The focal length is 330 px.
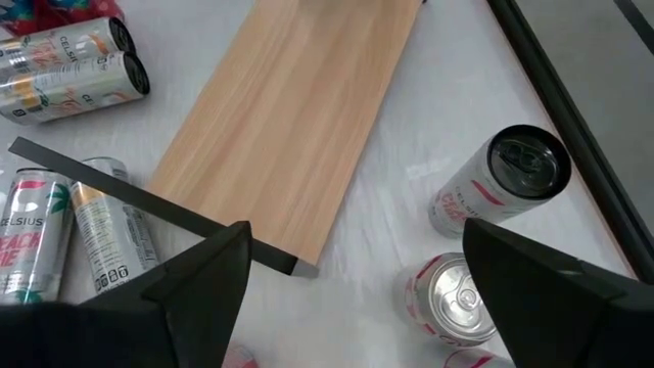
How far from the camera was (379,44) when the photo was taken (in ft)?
1.265

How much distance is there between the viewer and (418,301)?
24.4 cm

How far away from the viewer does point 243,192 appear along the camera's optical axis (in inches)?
13.39

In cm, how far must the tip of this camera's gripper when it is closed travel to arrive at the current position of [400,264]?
26.8

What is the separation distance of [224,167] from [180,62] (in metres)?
0.206

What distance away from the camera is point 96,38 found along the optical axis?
1.320 ft

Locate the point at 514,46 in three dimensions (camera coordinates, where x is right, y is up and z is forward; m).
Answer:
(0.253, 0.183, 0.434)

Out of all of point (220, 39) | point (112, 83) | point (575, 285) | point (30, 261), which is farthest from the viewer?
point (220, 39)

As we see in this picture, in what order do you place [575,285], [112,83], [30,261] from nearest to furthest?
[575,285] < [30,261] < [112,83]

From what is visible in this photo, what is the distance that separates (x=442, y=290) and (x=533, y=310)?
6.69 inches

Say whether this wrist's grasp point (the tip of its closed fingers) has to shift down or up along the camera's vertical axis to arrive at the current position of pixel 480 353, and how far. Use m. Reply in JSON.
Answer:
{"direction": "down", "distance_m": 0.125}

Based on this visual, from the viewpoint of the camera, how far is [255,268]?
1.191 ft

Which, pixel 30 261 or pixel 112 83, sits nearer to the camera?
pixel 30 261

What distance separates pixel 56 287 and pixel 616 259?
598 mm

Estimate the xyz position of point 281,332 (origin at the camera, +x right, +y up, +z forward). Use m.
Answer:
(-0.045, -0.155, 0.341)

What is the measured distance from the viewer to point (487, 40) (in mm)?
441

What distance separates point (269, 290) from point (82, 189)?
0.223 metres

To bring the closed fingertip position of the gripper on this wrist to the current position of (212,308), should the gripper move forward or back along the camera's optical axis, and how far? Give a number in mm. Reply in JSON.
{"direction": "back", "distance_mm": 32}

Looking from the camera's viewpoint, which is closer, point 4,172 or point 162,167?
point 162,167

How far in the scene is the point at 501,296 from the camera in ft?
0.280

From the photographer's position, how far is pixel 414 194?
38.1cm

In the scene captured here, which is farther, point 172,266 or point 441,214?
point 441,214

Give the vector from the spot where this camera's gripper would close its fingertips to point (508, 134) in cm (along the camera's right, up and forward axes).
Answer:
(11.8, 5.3, 12.0)

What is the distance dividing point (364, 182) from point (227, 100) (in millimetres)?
183

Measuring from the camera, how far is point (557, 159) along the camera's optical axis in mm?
222

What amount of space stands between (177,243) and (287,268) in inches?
9.44

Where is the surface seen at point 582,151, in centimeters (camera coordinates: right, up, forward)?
(29.9, 3.7, 37.6)
